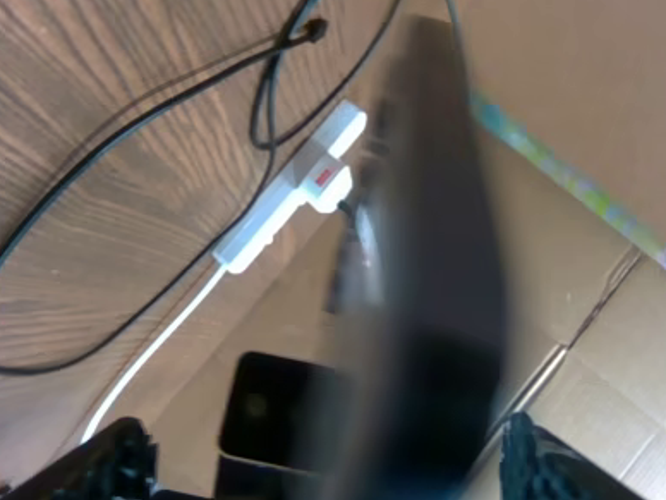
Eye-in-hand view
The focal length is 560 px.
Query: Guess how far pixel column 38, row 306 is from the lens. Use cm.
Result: Roughly 33.5 centimetres.
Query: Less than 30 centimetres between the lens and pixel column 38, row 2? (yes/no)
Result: Yes
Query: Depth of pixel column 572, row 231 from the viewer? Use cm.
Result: It's roughly 95.7 centimetres from the lens.
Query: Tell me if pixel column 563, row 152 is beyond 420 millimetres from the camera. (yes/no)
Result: Yes
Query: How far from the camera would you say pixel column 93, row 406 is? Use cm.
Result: 56.3 centimetres or so.
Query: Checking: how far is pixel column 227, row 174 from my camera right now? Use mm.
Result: 442 millimetres.
